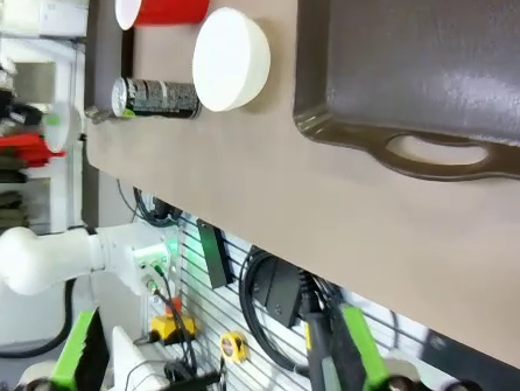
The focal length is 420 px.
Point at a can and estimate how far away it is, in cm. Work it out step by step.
Position in the image: (135, 97)
Endpoints: (155, 115), (156, 80)
Span in pixels = √((156 − 155)² + (115 − 80)²) = 35 px
True span ≈ 4.6 cm
Depth = focal length × true span / span in pixels = 420 × 4.6 / 35 = 55.2 cm
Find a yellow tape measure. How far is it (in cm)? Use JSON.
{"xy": [234, 350], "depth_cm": 77.6}
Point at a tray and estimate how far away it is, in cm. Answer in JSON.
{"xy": [447, 9], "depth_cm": 26.0}
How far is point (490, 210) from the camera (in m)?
0.256
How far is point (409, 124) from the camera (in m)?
0.305
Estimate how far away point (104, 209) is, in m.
3.871
